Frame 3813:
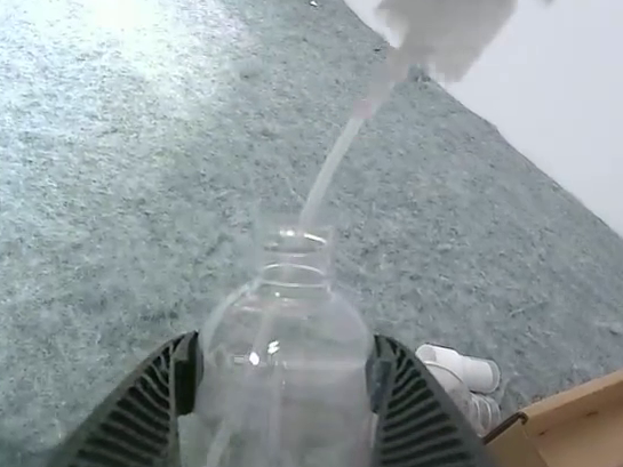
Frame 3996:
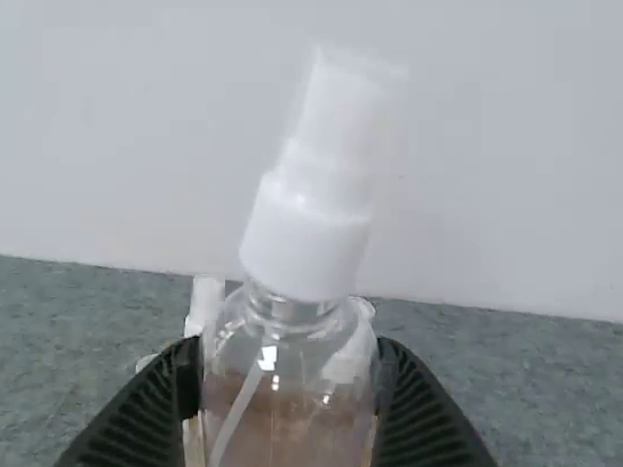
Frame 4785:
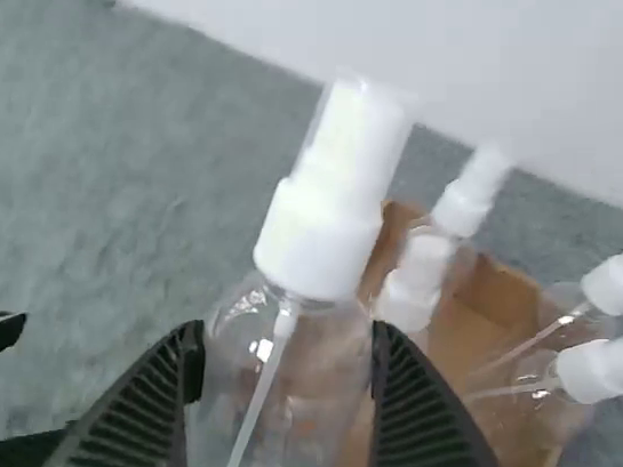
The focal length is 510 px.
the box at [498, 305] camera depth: 0.338 m
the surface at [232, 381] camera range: 0.114 m
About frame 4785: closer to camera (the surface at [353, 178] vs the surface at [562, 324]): the surface at [353, 178]
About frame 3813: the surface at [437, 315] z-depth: 0.313 m
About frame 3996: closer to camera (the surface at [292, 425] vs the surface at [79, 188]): the surface at [292, 425]
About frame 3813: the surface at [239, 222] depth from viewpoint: 0.321 m
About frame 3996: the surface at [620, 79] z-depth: 0.392 m
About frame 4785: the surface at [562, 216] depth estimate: 0.416 m
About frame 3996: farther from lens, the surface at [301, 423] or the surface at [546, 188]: the surface at [546, 188]
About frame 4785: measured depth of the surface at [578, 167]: 0.429 m
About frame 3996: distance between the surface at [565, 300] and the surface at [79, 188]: 0.475 m
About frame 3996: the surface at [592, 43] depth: 0.379 m
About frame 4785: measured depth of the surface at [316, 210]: 0.096 m
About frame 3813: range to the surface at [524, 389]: 0.291 m
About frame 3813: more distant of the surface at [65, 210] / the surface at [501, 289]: the surface at [501, 289]
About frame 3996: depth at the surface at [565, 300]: 0.509 m
